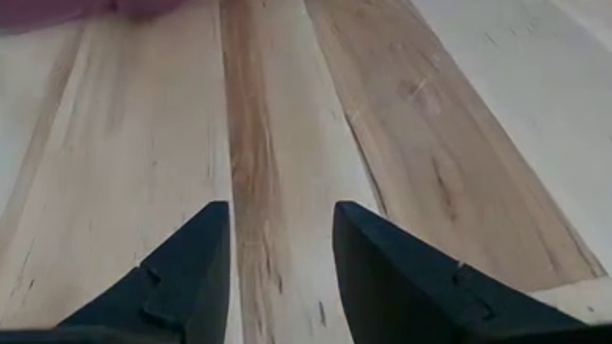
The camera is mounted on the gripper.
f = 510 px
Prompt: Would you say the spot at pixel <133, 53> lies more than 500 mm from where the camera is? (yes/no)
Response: no

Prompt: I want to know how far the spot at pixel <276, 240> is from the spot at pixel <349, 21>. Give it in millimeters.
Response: Estimated: 118 mm.

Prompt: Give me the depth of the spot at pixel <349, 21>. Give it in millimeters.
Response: I'd say 227 mm.

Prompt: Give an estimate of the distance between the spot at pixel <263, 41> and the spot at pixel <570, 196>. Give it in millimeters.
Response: They're about 143 mm apart.

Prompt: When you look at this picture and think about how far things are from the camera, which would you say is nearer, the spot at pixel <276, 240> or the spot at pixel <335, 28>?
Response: The spot at pixel <276, 240> is closest.

